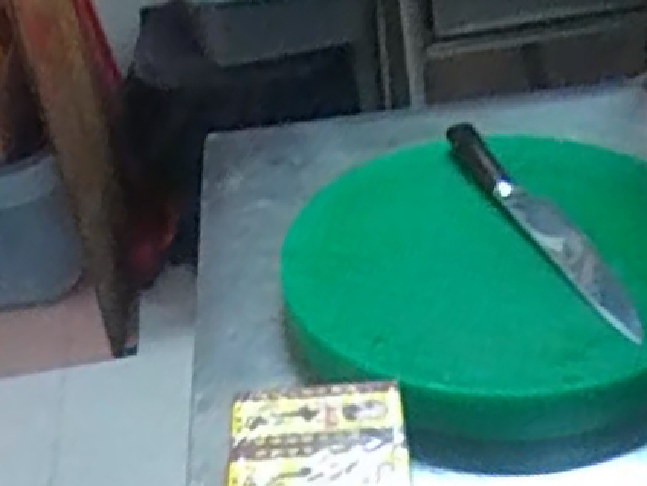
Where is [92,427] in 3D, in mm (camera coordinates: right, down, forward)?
(-428, 340, 1947)

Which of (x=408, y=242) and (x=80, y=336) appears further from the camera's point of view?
(x=80, y=336)

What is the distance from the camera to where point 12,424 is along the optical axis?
1.994 m

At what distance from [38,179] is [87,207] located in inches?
3.99

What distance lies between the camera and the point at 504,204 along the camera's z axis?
0.937 metres

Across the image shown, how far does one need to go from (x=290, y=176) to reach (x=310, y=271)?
0.189 metres

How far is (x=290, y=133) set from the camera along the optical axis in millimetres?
1126

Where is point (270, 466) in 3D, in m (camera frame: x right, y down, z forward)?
(-0.035, 0.150, 0.704)

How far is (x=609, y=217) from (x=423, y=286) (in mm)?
185

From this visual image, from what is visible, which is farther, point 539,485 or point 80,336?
point 80,336

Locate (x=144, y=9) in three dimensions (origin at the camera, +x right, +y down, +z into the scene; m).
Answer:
(-0.336, -0.436, 1.962)

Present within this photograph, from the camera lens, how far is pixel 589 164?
3.161ft

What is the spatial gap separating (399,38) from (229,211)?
0.931 m

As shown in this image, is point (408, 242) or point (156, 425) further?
point (156, 425)

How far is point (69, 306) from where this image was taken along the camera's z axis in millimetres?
2063

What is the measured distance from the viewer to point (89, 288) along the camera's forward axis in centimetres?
203.3

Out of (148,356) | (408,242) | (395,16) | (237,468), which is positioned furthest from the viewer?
(148,356)

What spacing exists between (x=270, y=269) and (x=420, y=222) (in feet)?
0.468

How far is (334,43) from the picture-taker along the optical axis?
5.657ft

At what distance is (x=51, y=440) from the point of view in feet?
6.353

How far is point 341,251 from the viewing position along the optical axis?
36.84 inches

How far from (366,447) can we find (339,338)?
0.124 meters

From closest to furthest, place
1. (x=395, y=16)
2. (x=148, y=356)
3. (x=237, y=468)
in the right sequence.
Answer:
(x=237, y=468), (x=395, y=16), (x=148, y=356)
